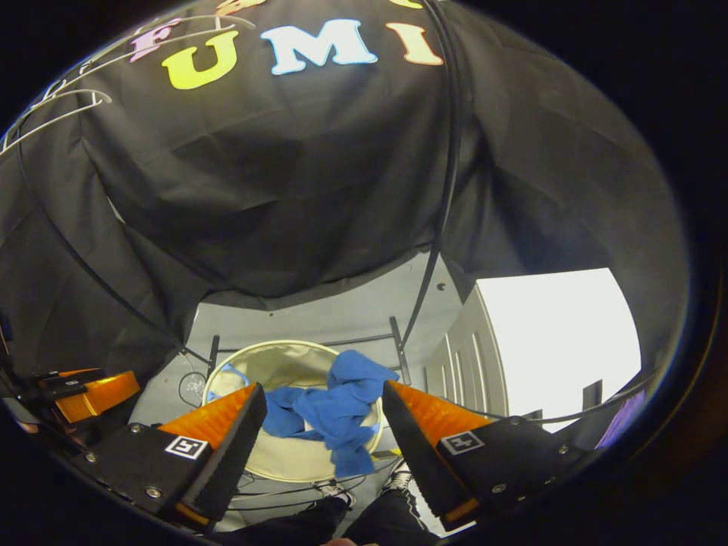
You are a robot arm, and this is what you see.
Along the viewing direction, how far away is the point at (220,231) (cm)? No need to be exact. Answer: 79 centimeters
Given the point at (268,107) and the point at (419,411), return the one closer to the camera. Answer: The point at (419,411)
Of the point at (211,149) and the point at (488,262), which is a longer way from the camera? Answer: The point at (488,262)
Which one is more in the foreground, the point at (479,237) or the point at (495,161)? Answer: The point at (495,161)
